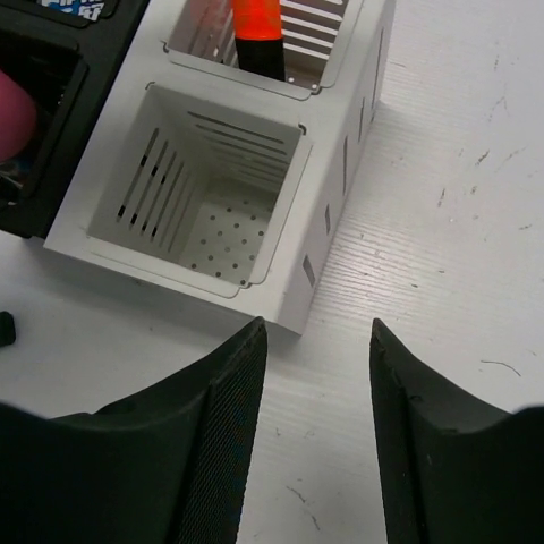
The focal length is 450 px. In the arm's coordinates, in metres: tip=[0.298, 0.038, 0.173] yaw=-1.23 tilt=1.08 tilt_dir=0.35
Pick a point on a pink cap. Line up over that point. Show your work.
Pink cap: pixel (3, 110)
Where the gripper would land: (326, 346)
Gap right in the image ≈ -0.136 m
Gap up in the image ≈ 0.093 m
Image right, in the arm's axes = (cos(yaw), sin(yaw)) = (cos(-1.23), sin(-1.23)) = (0.334, -0.942)
Image up, in the arm's axes = (-sin(yaw), cos(yaw)) = (0.942, 0.334)
Move = gap right * image right + gap up * image up = -0.136 * (0.334, -0.942) + 0.093 * (0.942, 0.334) = (0.042, 0.159) m
New position = tip + move = (0.298, 0.038) + (0.042, 0.159) = (0.340, 0.197) m
Length of the move = sqrt(0.042^2 + 0.159^2) = 0.164 m
Already lined up (within 0.02 m)? 0.164 >= 0.02, so no
